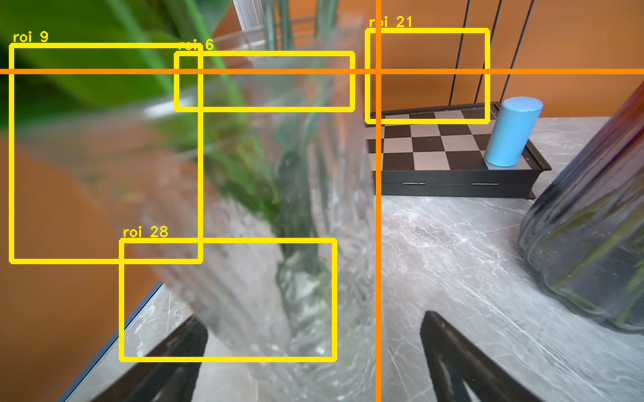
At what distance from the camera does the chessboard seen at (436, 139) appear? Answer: Around 29.4 centimetres.
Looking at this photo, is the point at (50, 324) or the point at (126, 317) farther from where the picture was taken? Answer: That's the point at (126, 317).
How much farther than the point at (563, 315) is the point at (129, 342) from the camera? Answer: Depth difference is 5.1 centimetres.
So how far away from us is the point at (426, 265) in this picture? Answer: About 21.5 centimetres from the camera.
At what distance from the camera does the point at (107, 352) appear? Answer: Approximately 21.5 centimetres.
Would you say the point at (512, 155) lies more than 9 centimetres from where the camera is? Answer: Yes
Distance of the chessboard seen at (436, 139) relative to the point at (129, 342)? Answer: I get 40.1 centimetres.
